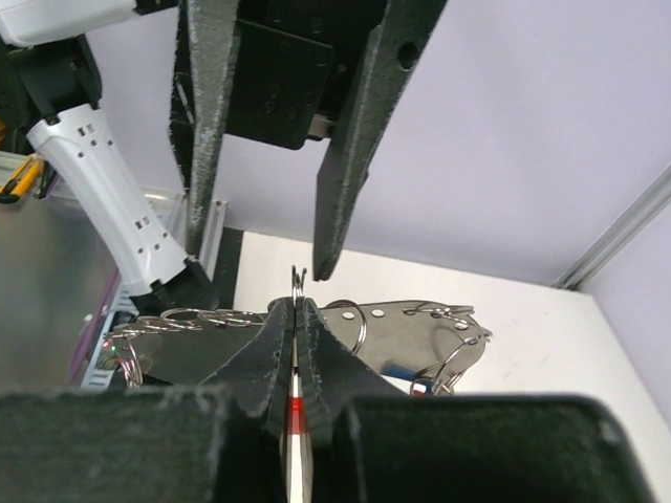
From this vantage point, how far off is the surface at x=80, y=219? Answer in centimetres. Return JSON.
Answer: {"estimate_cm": 68.6}
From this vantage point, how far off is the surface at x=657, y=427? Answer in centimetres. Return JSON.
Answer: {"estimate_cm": 74.6}
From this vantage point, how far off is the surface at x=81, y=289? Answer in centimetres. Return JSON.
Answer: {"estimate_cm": 60.0}
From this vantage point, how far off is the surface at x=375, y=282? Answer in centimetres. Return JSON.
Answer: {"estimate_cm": 78.7}
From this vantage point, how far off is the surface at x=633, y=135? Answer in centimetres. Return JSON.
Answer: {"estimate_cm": 75.4}
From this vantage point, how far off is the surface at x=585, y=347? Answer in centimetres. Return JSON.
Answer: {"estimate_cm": 82.5}
